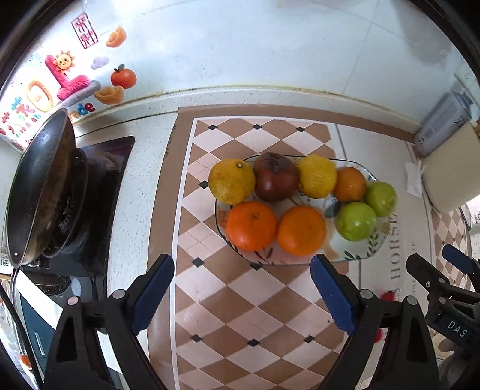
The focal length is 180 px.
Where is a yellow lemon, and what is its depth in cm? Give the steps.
Location: (230, 178)
Endpoints: (214, 196), (248, 164)
Span in pixels = √((248 − 214)² + (196 − 164)²) = 47 px
True span ≈ 5.4 cm
Depth = focal length × true span / span in pixels = 180 × 5.4 / 47 = 20.7 cm
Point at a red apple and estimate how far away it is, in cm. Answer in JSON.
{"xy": [124, 77], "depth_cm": 24.5}
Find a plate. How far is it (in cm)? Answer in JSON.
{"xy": [339, 249], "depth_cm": 23.2}
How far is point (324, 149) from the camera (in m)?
0.302
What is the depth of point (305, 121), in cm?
32.3
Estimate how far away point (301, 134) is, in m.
0.313
